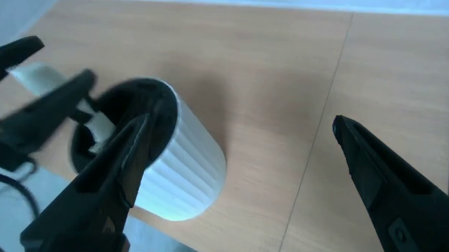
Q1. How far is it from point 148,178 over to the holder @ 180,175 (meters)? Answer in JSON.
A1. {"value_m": 0.044}

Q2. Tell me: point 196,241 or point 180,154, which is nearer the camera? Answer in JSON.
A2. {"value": "point 180,154"}

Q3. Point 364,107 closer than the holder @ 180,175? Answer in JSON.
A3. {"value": false}

